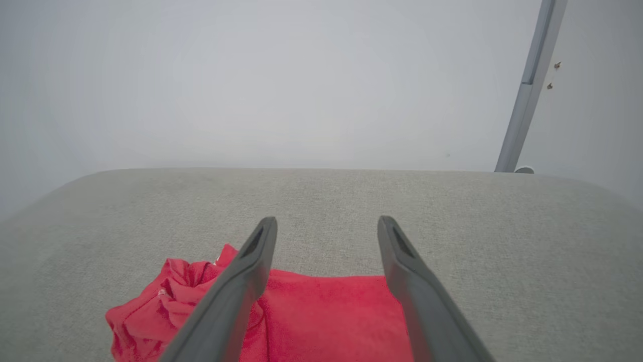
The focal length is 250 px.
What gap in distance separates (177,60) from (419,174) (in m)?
0.552

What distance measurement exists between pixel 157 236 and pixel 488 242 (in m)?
0.390

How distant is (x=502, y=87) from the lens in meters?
0.461

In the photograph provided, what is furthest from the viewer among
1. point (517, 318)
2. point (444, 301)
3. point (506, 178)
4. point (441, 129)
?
point (441, 129)

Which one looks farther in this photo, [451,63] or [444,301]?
[451,63]

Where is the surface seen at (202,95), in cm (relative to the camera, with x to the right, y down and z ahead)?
(-27.7, -19.3, 57.0)

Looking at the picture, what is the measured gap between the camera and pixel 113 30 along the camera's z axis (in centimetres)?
51.2

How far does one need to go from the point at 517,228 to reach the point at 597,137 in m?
0.423

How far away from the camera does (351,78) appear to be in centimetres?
50.2

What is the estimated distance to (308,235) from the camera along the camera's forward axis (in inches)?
11.17

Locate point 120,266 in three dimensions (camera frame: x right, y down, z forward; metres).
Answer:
(-0.236, 0.103, 0.281)

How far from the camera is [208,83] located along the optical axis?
552mm

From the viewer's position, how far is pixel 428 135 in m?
0.540

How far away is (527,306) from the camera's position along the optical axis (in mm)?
192

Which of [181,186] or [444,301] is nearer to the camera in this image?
[444,301]

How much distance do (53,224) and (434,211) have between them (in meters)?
0.597

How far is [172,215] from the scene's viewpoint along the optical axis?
0.352 meters

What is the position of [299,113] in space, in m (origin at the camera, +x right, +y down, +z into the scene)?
(-0.049, -0.147, 0.561)

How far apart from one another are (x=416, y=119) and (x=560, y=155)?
318 mm

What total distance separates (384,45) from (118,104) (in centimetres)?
65.5

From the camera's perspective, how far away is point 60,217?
412 millimetres

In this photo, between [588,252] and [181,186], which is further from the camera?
[181,186]

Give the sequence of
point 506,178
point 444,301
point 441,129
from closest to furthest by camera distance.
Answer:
point 444,301 < point 506,178 < point 441,129
